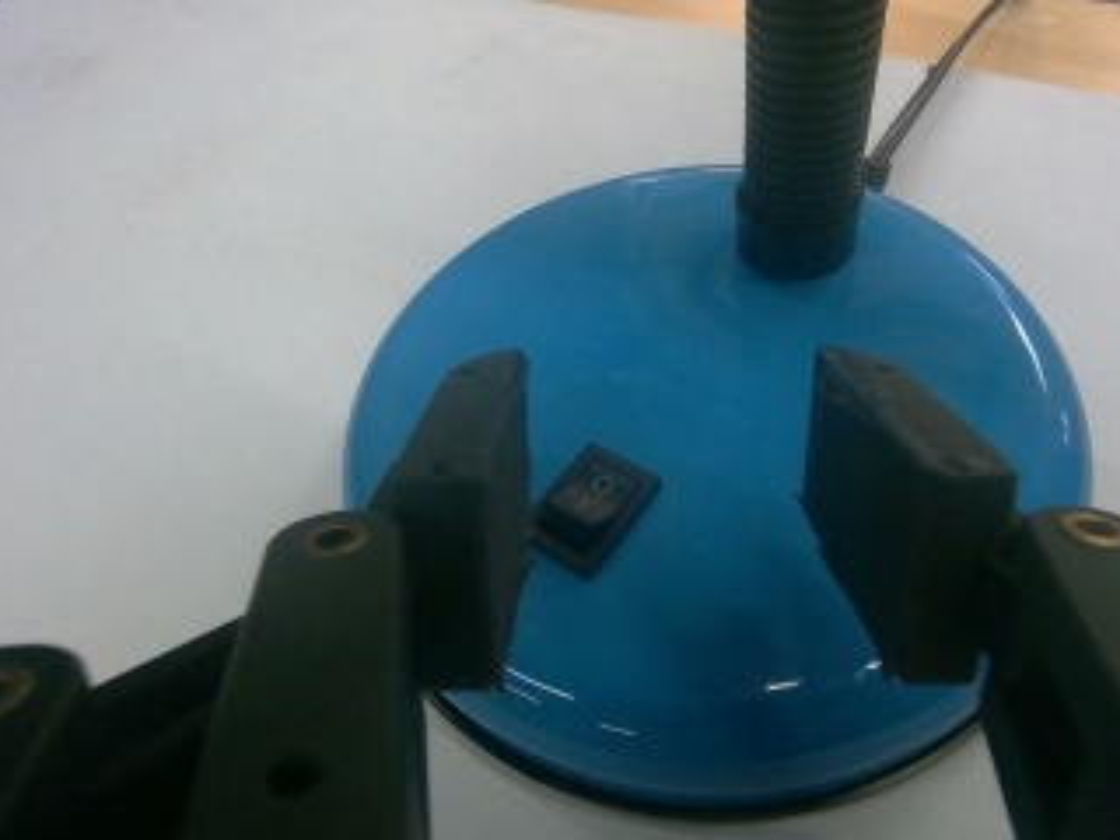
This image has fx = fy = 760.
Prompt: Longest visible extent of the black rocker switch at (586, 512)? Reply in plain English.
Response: Probably 20 mm.

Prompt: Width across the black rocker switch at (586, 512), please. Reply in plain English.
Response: Approximately 14 mm.

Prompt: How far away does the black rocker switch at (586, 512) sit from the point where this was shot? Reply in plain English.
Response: 125 mm or so.

